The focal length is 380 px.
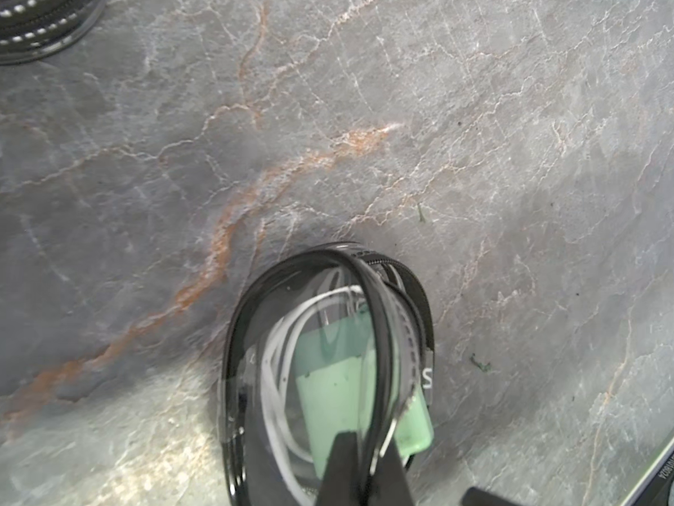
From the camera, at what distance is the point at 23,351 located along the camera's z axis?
0.12 meters

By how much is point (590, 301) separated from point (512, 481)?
13.0 cm

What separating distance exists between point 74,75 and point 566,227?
27.4 cm

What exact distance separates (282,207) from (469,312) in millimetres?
120

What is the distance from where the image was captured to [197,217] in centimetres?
14.0

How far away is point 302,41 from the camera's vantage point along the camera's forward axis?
155 millimetres

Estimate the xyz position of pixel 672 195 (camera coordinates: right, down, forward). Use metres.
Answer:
(0.306, -0.049, 0.330)

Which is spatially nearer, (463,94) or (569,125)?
(463,94)

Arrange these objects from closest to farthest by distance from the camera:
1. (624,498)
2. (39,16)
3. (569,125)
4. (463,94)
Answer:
(39,16) → (463,94) → (569,125) → (624,498)

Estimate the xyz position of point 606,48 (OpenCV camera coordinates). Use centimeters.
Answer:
(20.0, -14.1, 26.7)

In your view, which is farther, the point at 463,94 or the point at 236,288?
the point at 463,94

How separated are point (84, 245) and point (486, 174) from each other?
0.19 meters

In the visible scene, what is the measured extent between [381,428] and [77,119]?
0.12 metres

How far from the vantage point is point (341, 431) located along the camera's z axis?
0.336ft

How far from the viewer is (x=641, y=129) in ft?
0.97

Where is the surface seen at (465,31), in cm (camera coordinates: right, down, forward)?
(7.0, -11.2, 19.9)

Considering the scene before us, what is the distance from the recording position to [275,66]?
0.15m

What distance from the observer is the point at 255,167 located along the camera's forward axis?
149 mm

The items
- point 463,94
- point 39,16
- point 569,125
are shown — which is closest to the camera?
point 39,16

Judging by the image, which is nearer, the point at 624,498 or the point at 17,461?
the point at 17,461

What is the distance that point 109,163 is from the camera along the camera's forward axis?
126 mm

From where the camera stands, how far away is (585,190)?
26.1 centimetres

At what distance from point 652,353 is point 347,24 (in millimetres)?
360
